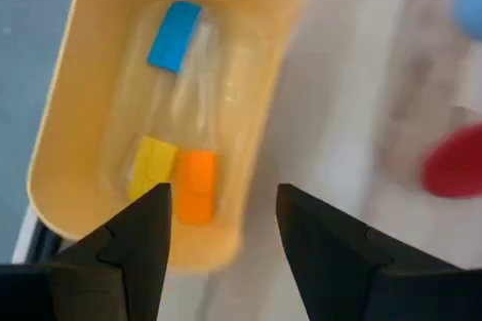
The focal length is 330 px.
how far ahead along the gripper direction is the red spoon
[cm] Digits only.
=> 10.9
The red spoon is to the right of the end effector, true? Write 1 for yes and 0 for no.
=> 1
